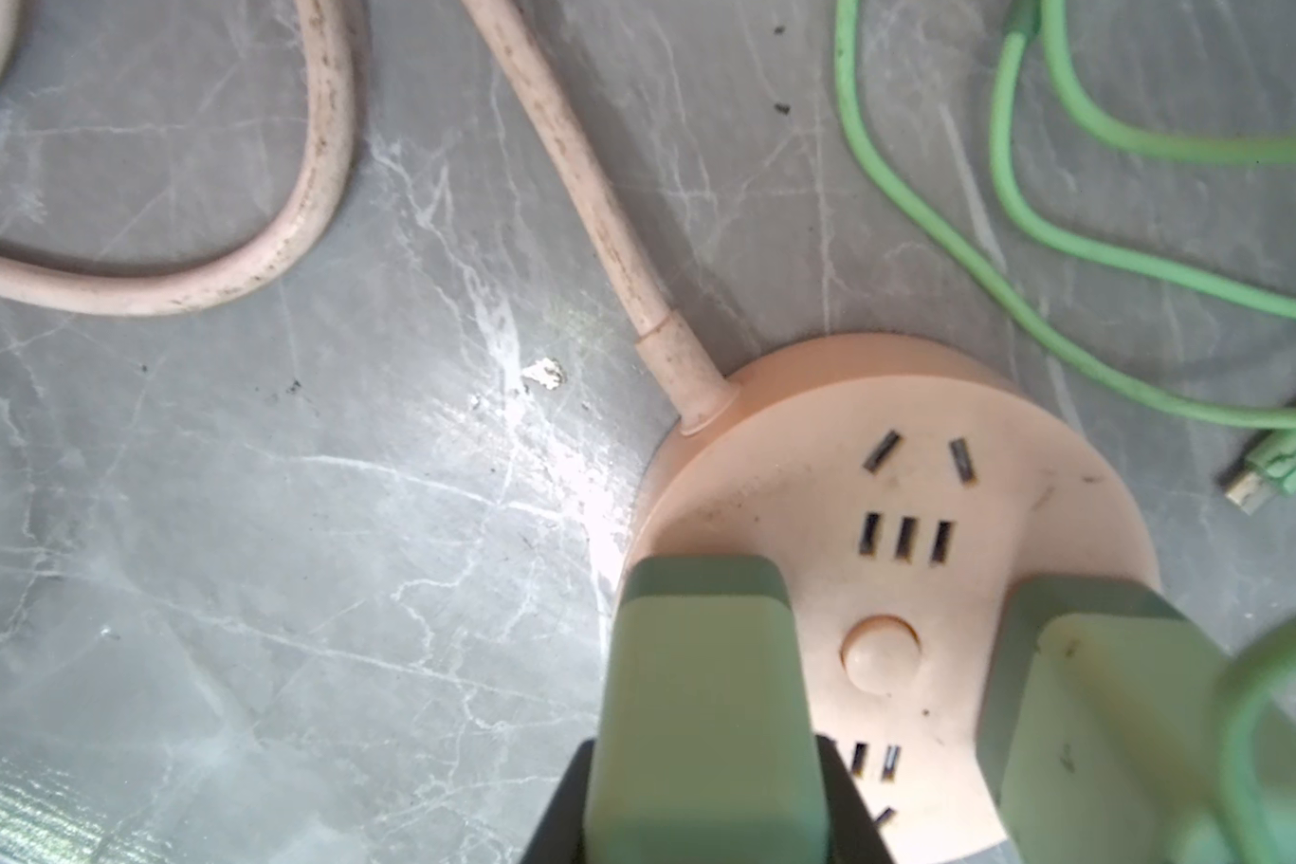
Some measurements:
How wide is the round button, for grasping purposes? 1.3 centimetres
What is the Euclidean distance between the round button seen at (885, 643) and the round power strip seen at (878, 468)? 2.8 centimetres
